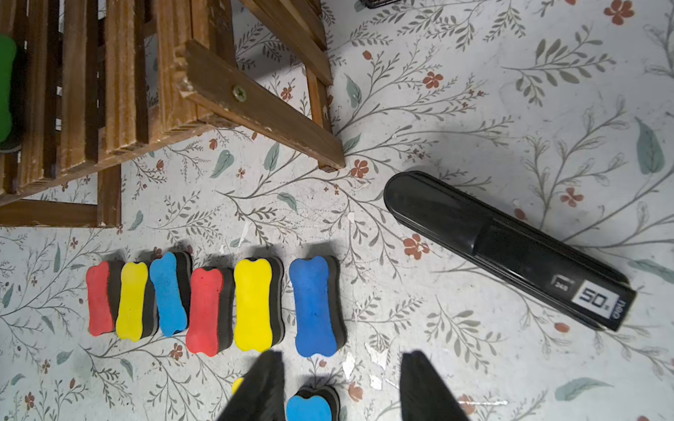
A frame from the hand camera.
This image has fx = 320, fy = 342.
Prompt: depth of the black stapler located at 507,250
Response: around 7.3in

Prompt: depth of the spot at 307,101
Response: around 11.9in

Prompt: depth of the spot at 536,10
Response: around 9.1in

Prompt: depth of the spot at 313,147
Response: around 9.0in

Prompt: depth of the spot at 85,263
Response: around 16.0in

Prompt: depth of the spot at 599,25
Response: around 8.4in

